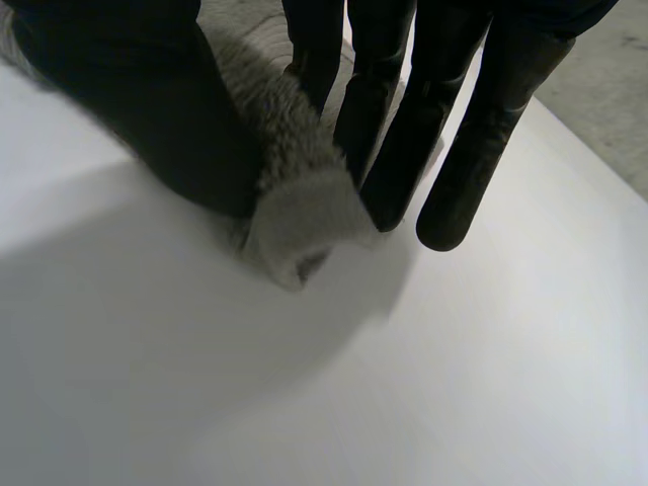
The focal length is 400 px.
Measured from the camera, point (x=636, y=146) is 19.7 inches away.
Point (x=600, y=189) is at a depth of 17.7 inches.
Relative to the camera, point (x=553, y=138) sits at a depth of 18.6 inches.
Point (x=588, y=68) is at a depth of 19.4 inches.
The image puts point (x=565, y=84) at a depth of 20.2 inches.
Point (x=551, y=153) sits 17.5 inches from the camera.
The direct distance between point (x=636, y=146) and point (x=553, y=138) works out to 4.9 inches.
